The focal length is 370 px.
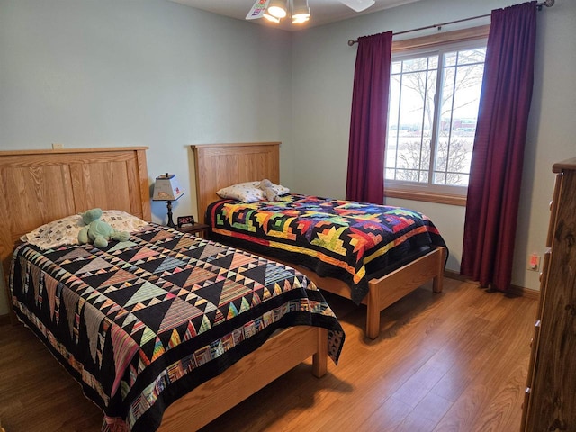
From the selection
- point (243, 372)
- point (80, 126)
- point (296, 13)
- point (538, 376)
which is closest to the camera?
point (538, 376)

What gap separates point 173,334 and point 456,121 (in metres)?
3.03

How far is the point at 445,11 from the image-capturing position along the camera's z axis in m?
3.18

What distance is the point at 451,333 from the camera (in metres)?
2.53

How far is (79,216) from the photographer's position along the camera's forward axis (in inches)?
105

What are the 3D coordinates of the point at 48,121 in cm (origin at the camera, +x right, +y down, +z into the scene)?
(-176, -70, 269)

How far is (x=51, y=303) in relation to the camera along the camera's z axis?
193 centimetres

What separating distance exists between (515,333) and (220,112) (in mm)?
3211

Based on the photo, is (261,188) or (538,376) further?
(261,188)

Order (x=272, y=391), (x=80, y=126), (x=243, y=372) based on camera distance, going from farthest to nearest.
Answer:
(x=80, y=126) → (x=272, y=391) → (x=243, y=372)

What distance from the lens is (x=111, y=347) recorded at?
144 centimetres

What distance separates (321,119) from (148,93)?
1.93 meters

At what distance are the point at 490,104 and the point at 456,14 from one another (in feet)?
2.81

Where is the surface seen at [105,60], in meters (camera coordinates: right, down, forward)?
(-1.45, -1.24, 2.91)

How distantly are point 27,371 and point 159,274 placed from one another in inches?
42.4

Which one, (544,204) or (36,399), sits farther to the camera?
(544,204)

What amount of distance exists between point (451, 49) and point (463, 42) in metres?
0.12

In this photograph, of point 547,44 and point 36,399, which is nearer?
point 36,399

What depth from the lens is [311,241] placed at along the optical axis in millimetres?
2709

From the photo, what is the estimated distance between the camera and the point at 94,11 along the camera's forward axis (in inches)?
110

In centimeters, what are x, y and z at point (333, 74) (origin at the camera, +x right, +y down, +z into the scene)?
(51, -158, 406)

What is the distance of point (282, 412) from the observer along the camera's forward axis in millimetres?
1836

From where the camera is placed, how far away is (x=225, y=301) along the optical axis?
164 cm
